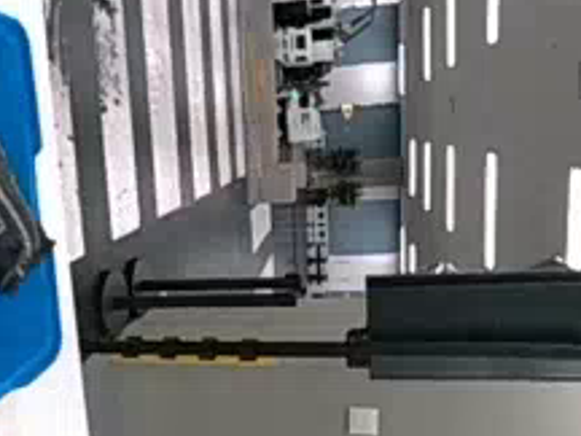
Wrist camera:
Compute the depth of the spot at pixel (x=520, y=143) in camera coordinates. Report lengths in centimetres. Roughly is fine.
569 cm
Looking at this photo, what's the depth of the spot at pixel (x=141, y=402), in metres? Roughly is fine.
2.69 m
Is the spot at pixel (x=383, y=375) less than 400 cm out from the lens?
Yes
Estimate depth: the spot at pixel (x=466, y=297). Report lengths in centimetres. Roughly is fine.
184 cm
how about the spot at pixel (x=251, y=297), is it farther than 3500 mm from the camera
No
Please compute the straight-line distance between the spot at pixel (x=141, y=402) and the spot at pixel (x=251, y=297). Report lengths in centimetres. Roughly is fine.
76 cm
